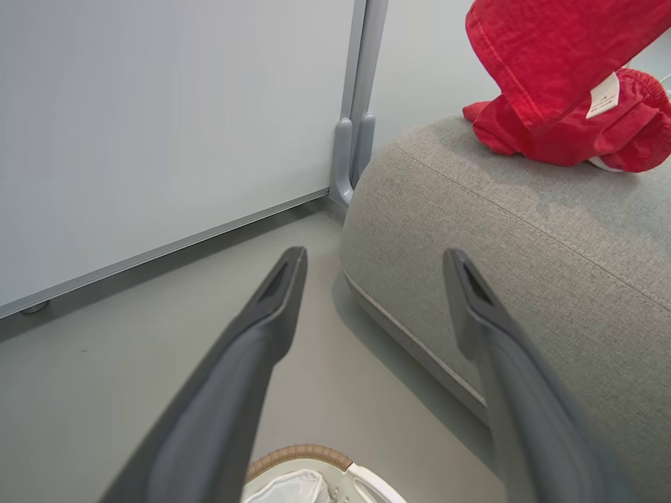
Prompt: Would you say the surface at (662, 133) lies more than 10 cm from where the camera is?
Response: Yes

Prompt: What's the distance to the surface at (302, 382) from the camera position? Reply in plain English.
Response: It's about 52.0 cm away.

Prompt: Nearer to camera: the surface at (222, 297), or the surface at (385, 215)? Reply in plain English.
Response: Going with the surface at (385, 215).

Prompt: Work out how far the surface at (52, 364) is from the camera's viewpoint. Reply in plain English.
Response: Estimated at 49.7 cm.

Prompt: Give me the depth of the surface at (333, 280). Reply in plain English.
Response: About 67.6 cm from the camera.

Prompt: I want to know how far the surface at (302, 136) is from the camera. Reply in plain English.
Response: 65.0 cm, roughly.

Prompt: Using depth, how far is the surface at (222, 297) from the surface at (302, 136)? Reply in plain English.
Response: About 33.2 cm.

